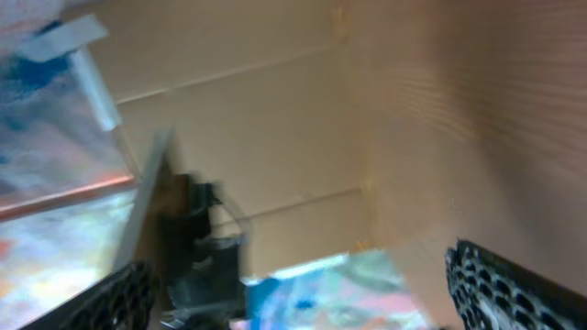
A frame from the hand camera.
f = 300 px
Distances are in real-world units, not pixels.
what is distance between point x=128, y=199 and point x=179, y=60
0.388 m
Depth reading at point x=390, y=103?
0.529 m
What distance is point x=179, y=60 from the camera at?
0.677 m
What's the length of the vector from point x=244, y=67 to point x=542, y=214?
0.610 m
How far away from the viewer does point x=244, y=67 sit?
0.695 m
